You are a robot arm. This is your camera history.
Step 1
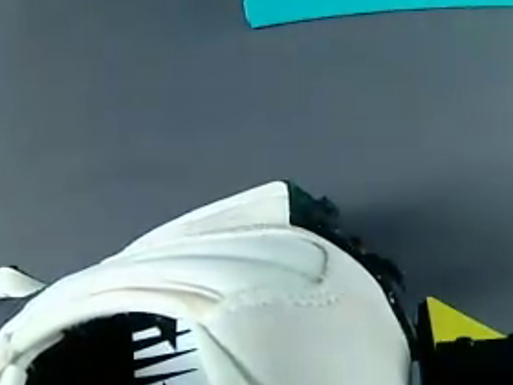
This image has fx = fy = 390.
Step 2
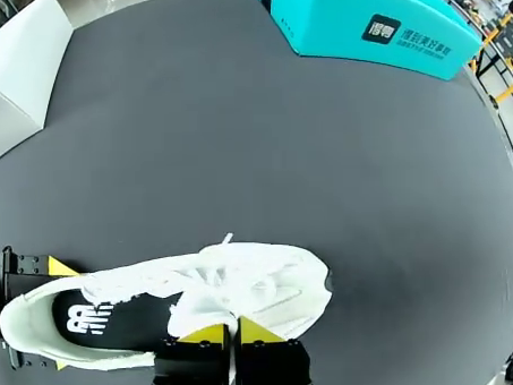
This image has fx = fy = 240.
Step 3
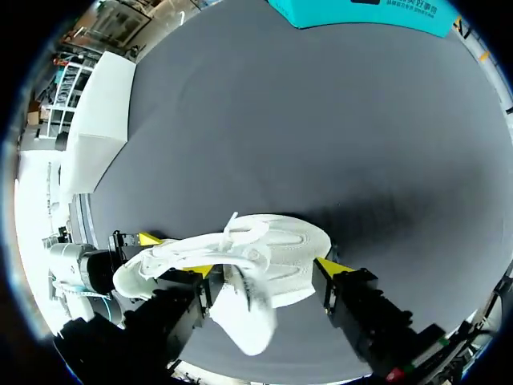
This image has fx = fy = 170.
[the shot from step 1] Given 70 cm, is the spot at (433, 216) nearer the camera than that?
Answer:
yes
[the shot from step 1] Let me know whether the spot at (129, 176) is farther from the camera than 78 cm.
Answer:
no
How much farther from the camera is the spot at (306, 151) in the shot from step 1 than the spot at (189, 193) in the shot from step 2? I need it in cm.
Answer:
6.8 cm
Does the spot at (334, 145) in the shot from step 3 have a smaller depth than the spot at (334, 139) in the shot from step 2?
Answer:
yes
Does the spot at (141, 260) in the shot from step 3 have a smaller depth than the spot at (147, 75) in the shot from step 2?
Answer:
yes
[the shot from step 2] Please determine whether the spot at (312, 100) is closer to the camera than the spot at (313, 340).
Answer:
no
